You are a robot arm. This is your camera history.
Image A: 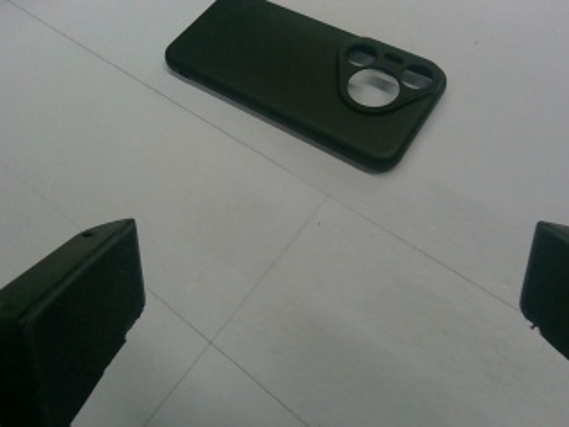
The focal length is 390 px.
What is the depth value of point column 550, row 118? Maybe 0.209 m.
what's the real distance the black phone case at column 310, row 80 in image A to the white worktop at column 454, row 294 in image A Straight line: 0.140 m.
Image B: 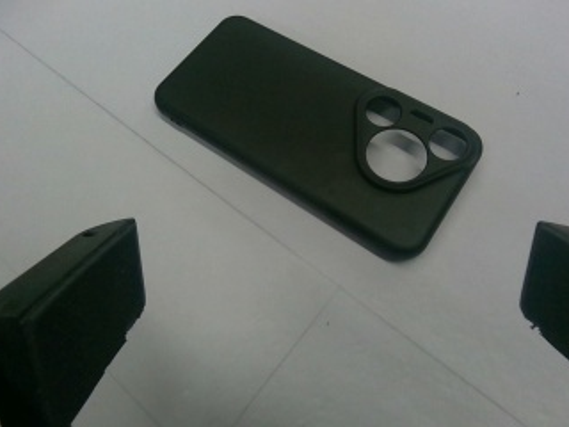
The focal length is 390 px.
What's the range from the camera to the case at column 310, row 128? 0.196 m or so.
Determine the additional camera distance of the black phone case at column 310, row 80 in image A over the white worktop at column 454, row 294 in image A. 0.051 m behind.
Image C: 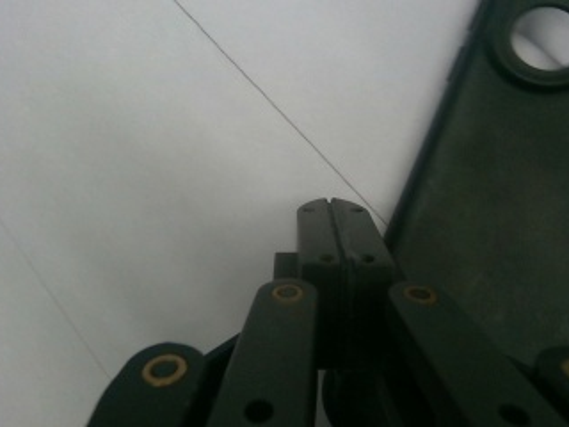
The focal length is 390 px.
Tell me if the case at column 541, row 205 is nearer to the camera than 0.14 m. Yes
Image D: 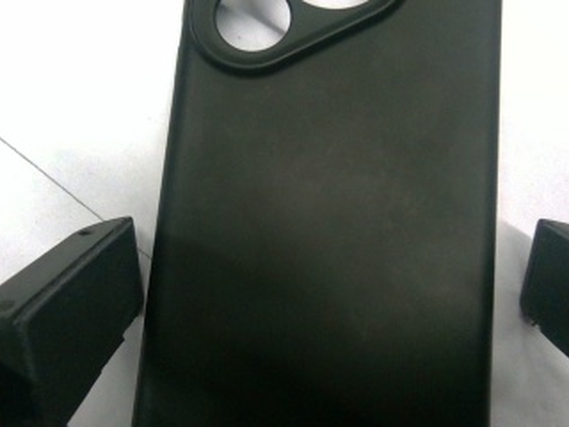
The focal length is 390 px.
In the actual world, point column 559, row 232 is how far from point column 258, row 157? Best guess: 0.061 m.
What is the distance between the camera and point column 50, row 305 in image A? I'd say 0.063 m.
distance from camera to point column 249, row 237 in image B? It's about 0.188 m away.
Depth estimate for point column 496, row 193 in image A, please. 0.193 m or so.
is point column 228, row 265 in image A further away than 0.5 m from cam No
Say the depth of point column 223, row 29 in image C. 0.125 m or so.
